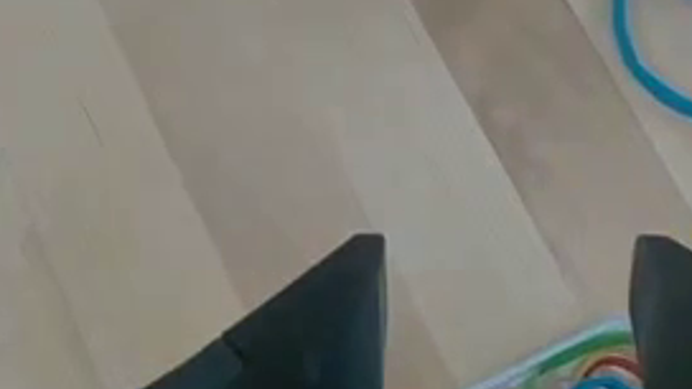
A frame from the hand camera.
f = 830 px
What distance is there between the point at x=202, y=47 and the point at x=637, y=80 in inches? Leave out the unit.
5.7

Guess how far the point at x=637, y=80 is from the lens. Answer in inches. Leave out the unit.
10.6

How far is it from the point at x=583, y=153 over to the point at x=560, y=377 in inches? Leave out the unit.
2.8

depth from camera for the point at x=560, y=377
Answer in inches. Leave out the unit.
9.9

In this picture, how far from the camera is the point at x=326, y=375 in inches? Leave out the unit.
3.0

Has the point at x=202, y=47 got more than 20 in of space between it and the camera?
no

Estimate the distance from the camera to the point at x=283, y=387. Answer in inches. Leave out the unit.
2.7

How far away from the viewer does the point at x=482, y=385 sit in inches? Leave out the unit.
10.0

